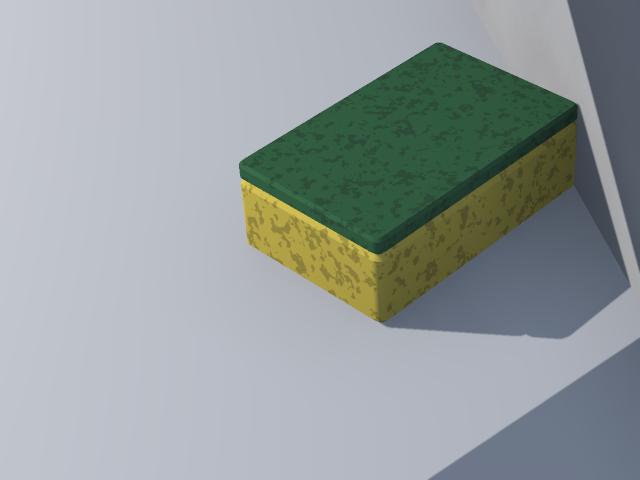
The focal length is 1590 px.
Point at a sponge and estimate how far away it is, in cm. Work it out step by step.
Pixel: (408, 178)
Edges: (282, 264), (531, 83)
Size in pixels = √((531 - 282)² + (264 - 83)²) = 308 px
Real size ≈ 9.9 cm
Depth = focal length × real size / size in pixels = 1590 × 9.9 / 308 = 51.1 cm
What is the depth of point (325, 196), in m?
0.464
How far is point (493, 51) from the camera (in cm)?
58.3
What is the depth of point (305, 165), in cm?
47.7
